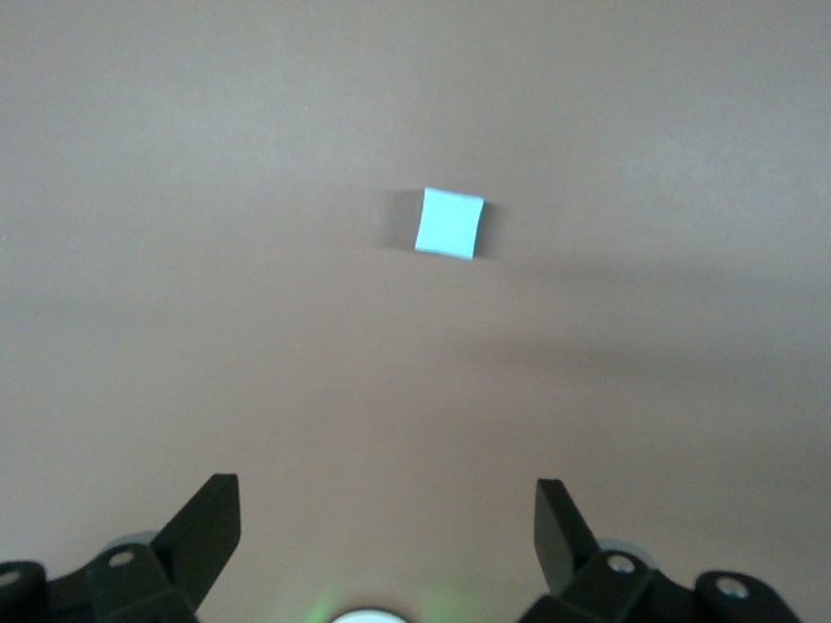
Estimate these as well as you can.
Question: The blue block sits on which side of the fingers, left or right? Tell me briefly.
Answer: It's right for the blue block.

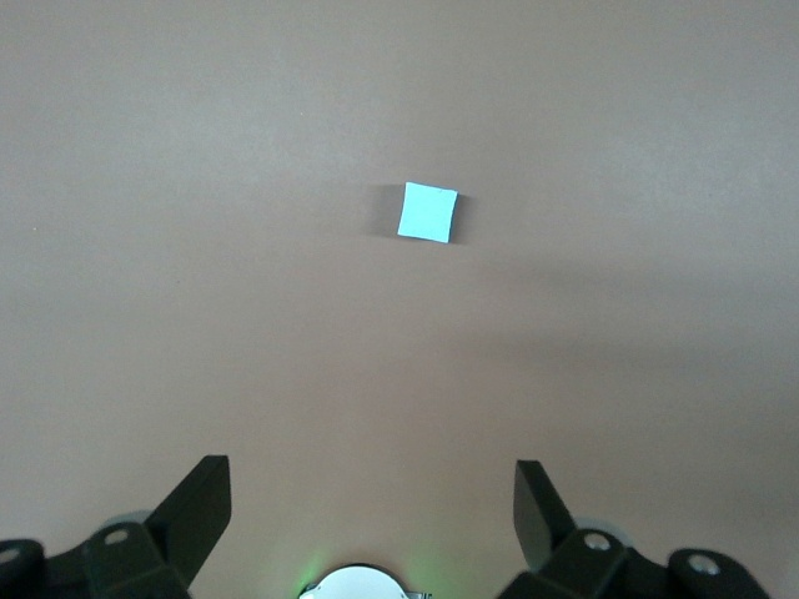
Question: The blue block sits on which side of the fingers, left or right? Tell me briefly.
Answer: It's right for the blue block.

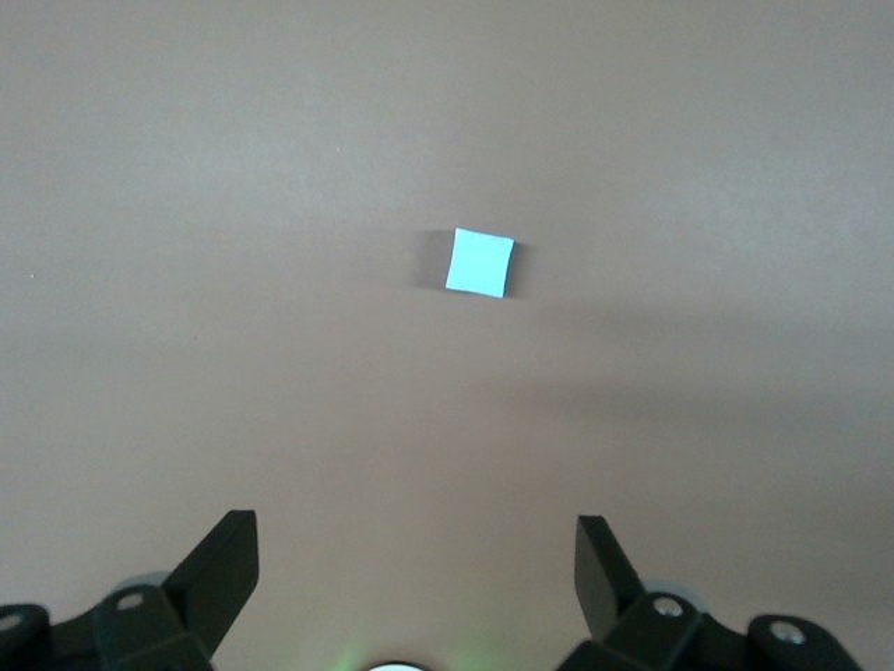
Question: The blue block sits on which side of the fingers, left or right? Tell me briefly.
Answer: It's right for the blue block.

